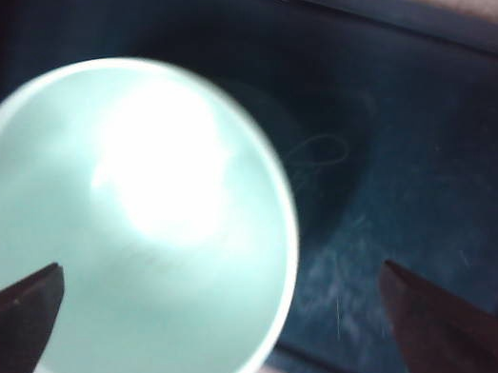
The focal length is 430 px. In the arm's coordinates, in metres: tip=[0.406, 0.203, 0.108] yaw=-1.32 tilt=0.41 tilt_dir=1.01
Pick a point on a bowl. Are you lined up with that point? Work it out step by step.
Bowl: pixel (100, 232)
Where the gripper would land: (262, 233)
Offset right in the picture ≈ -0.078 m
Offset up in the picture ≈ -0.006 m
Picture right, in the arm's axes = (cos(yaw), sin(yaw)) = (cos(-1.32), sin(-1.32)) = (0.248, -0.969)
Picture up, in the arm's axes = (-sin(yaw), cos(yaw)) = (0.969, 0.248)
Move = offset right * picture right + offset up * picture up = -0.078 * (0.248, -0.969) + (-0.006) * (0.969, 0.248) = (-0.025, 0.074) m
Goal = tip + move = (0.406, 0.203) + (-0.025, 0.074) = (0.381, 0.277) m
Distance to move = sqrt((-0.025)^2 + 0.074^2) = 0.078 m
Lined up (within 0.02 m)? 0.078 >= 0.02, so no
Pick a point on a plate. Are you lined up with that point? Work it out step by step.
Plate: pixel (137, 250)
Where the gripper would land: (262, 233)
Offset right in the picture ≈ -0.061 m
Offset up in the picture ≈ -0.014 m
Picture right, in the arm's axes = (cos(yaw), sin(yaw)) = (cos(-1.32), sin(-1.32)) = (0.248, -0.969)
Picture up, in the arm's axes = (-sin(yaw), cos(yaw)) = (0.969, 0.248)
Move = offset right * picture right + offset up * picture up = -0.061 * (0.248, -0.969) + (-0.014) * (0.969, 0.248) = (-0.029, 0.056) m
Goal = tip + move = (0.406, 0.203) + (-0.029, 0.056) = (0.377, 0.259) m
Distance to move = sqrt((-0.029)^2 + 0.056^2) = 0.063 m
Lined up (within 0.02 m)? 0.063 >= 0.02, so no
